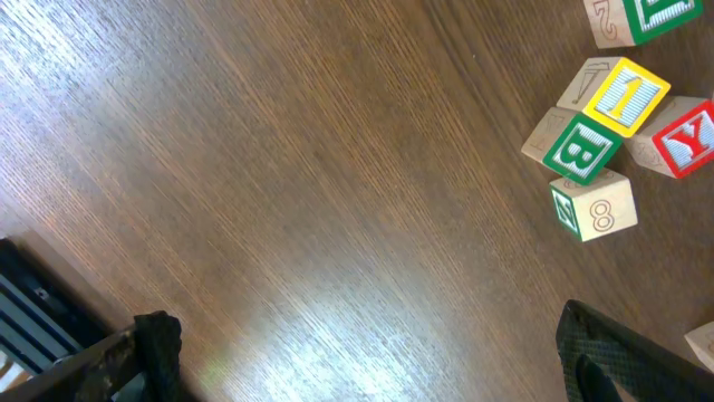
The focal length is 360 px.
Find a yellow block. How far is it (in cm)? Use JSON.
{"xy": [633, 89], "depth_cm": 17.6}
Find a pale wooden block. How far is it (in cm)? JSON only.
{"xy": [596, 210], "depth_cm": 19.8}
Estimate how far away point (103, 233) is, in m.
0.257
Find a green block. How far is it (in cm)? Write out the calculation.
Pixel: (586, 145)
Endpoints: (564, 175), (601, 125)
Size in pixels = sqrt((601 - 564)**2 + (175 - 125)**2) = 62 px
True size ~ 3.0 cm
Depth = focal length * true size / size in pixels = 360 * 3.0 / 62 = 17.4 cm
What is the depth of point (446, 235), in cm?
24.1
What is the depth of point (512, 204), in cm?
23.2
